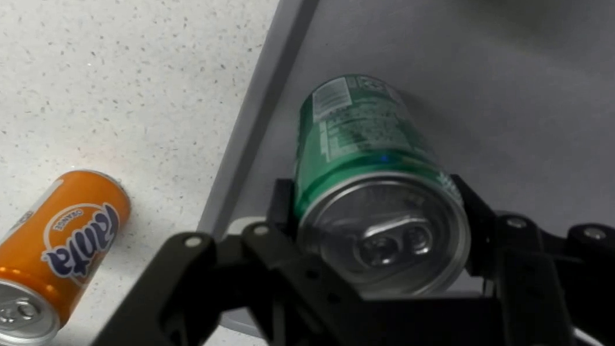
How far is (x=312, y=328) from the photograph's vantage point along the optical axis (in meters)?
0.084

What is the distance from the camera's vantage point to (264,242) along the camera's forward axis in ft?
0.384

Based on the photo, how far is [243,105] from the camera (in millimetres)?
250

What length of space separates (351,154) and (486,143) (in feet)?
0.559

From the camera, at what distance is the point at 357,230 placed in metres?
0.138

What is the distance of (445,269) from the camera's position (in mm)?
142

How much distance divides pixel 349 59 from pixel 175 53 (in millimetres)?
105

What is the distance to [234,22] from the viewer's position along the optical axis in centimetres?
24.0

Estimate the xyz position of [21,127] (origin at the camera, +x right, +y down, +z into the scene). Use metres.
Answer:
(-0.194, -0.031, 0.279)

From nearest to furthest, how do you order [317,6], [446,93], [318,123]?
[318,123] → [317,6] → [446,93]

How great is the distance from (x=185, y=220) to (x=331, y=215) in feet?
0.694

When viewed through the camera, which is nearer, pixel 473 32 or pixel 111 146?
pixel 473 32

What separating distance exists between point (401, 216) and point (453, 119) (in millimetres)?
154

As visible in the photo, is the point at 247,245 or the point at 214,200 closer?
the point at 247,245

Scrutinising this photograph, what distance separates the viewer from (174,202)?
31.2 centimetres

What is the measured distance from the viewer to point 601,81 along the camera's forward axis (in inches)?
10.00

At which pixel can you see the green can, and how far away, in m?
[360,130], 0.153 m

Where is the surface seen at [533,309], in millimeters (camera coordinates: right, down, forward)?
(42, 26, 83)
